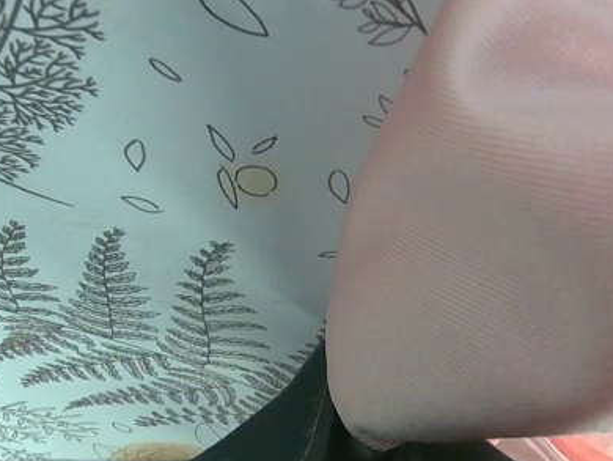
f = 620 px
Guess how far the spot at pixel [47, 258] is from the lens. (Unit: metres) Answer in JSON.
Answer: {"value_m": 0.126}
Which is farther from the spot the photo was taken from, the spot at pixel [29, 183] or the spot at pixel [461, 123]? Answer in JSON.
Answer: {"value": "spot at pixel [29, 183]"}
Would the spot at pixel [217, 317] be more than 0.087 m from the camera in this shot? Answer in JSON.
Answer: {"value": true}
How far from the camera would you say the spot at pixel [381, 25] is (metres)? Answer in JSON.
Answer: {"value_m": 0.082}
